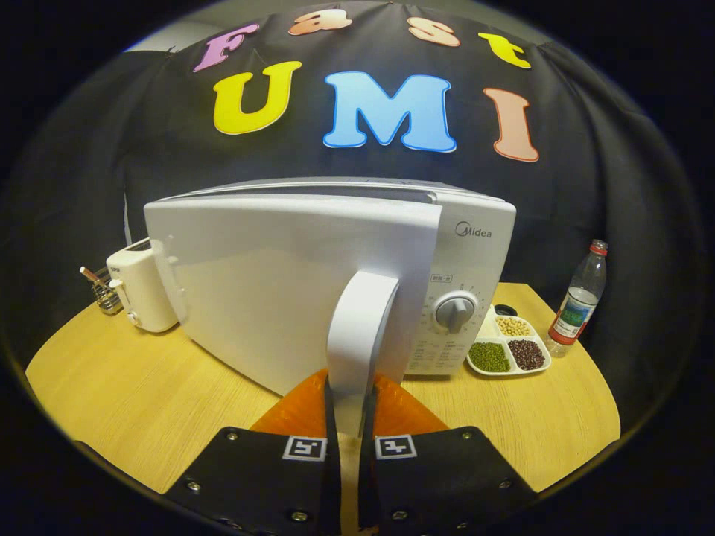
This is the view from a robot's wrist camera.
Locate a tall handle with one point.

360,327

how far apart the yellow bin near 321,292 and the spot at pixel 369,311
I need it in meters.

No yellow bin visible

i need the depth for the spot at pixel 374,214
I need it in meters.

0.097

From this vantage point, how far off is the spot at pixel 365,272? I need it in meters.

0.108

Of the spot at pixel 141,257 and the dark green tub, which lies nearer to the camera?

Can't see any dark green tub

